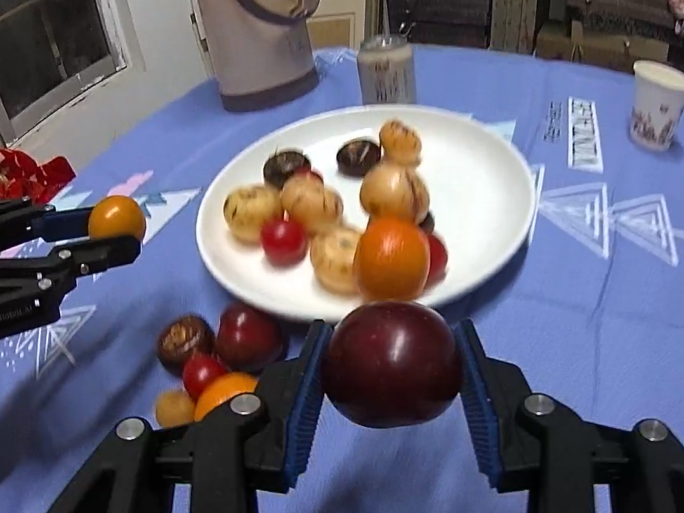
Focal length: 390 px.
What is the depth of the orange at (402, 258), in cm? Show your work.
Real size: about 3.8 cm
Opposite edges: (355, 257), (429, 259)
Size in pixels = sqrt((429 - 355)^2 + (259 - 257)^2) = 74 px
Depth = focal length * real size / size in pixels = 390 * 3.8 / 74 = 20.0 cm
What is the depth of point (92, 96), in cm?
103.9
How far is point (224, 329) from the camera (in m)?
0.201
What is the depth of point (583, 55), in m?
1.101
